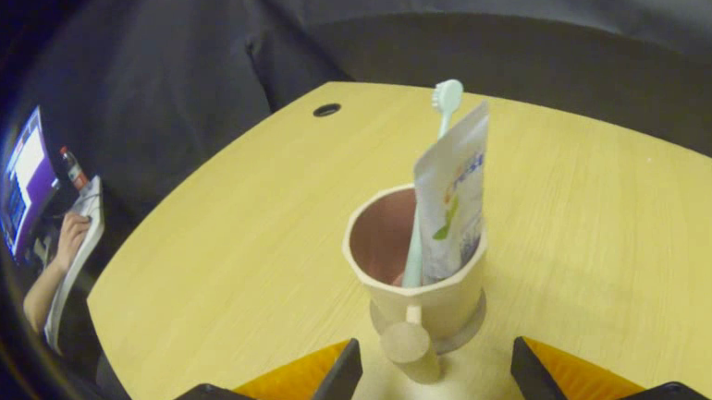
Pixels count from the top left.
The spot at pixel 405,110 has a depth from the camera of 489 millimeters.
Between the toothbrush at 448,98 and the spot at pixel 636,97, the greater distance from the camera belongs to the spot at pixel 636,97.
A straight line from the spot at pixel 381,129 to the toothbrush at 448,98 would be 337 millimeters long.
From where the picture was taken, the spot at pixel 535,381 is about 82 millimeters away.
